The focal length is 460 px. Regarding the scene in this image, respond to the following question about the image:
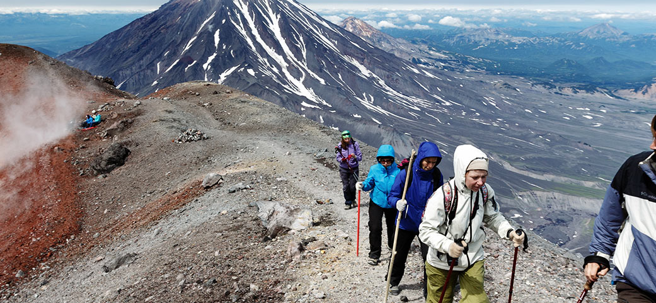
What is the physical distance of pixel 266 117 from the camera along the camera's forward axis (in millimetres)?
24439

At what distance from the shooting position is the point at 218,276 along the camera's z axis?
28.4ft

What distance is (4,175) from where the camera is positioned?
18981 millimetres

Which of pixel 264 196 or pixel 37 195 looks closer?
pixel 264 196

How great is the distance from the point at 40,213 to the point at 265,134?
9.57 meters

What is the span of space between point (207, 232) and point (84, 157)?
1203cm

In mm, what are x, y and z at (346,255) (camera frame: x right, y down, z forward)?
(354, 2024, 8821)

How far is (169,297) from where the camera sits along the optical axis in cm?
832

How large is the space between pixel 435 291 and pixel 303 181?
9.24m

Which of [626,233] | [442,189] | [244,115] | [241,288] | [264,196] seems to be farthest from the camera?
[244,115]

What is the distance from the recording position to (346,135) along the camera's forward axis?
38.6 feet

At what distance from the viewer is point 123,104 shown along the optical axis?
82.3 feet

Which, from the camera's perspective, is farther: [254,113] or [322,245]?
[254,113]

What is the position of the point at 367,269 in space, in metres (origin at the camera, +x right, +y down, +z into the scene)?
(0.70, 2.11, 8.12)

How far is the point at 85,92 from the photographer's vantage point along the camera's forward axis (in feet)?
91.2

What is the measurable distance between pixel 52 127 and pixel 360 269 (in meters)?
20.5

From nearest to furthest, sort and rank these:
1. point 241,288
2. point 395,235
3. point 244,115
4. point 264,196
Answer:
1. point 395,235
2. point 241,288
3. point 264,196
4. point 244,115

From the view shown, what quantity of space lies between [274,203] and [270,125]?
12.4 metres

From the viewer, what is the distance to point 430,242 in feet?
15.9

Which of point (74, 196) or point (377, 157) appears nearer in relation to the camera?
point (377, 157)

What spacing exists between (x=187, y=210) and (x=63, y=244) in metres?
4.57

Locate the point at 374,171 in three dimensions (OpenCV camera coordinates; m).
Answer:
(0.83, 0.38, 8.17)

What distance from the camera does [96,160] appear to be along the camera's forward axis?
19475mm
